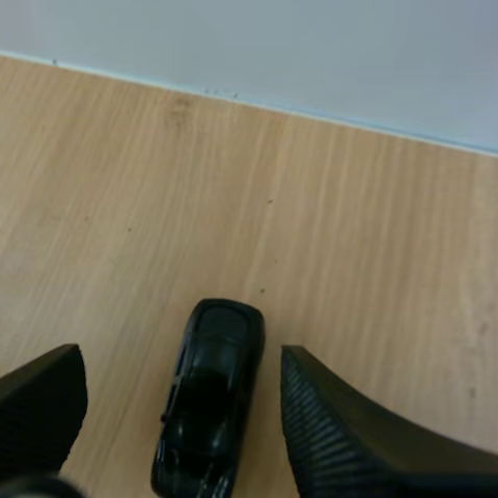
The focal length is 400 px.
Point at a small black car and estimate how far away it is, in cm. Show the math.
Position in the image: (210, 410)
Endpoints: (169, 393), (248, 410)
Apparent size = √((248 - 169)² + (410 - 393)²) = 81 px
True size ≈ 2.6 cm
Distance from the camera = focal length · true size / apparent size = 400 · 2.6 / 81 = 12.8 cm
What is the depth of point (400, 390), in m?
0.141
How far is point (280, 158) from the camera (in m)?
0.173
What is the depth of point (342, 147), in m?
0.171
